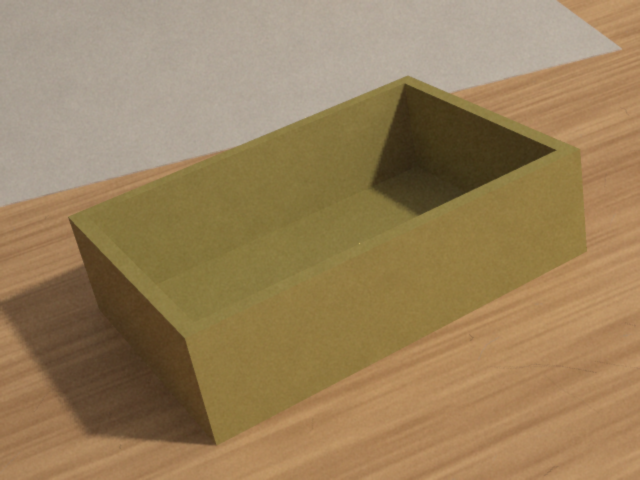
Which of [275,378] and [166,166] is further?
[166,166]

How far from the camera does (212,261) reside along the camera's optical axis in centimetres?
43.9

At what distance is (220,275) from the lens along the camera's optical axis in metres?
0.429

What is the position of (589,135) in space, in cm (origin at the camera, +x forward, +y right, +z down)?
(48.0, 11.6, -4.5)

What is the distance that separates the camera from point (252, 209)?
1.451 feet

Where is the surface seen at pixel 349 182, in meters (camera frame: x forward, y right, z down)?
(0.462, 0.012, -0.024)

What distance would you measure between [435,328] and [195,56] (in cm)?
32.3

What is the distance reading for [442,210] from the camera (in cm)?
36.4

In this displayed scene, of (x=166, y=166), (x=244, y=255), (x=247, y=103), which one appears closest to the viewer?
(x=244, y=255)

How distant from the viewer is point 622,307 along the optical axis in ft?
1.219

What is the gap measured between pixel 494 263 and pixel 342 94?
0.673 feet

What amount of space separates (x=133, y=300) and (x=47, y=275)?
0.344 ft

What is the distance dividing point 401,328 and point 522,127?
0.091 metres

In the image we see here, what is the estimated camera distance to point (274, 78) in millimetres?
598

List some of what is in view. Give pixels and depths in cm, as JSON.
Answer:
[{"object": "tray", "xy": [315, 216], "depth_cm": 45.6}]

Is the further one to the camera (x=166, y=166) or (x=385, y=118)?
(x=166, y=166)

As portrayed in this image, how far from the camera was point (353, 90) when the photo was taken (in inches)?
22.26

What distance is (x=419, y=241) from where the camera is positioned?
36.0 cm
